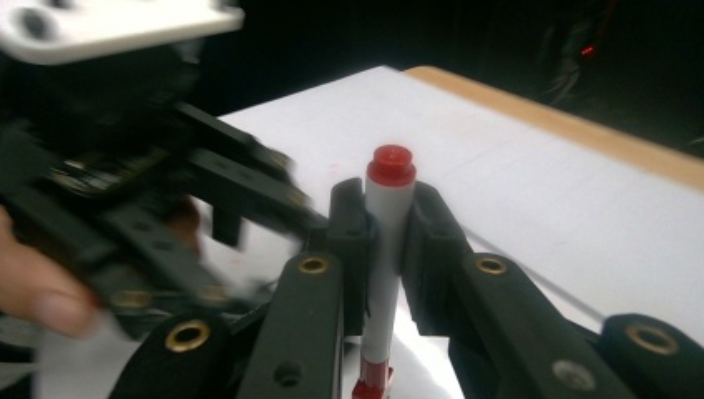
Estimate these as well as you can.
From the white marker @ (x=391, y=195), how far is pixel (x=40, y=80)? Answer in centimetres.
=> 9.9 centimetres
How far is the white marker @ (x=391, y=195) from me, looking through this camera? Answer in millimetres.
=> 85 millimetres
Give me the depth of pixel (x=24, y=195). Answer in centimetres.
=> 10.7 centimetres
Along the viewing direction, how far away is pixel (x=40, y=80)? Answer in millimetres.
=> 97 millimetres
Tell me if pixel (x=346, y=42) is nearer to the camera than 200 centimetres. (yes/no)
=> Yes
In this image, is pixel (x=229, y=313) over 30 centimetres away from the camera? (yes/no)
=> No
